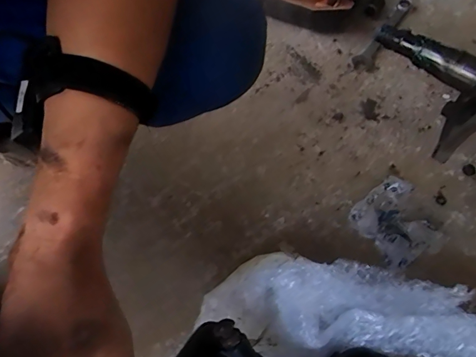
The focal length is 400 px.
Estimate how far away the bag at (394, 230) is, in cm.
47.2
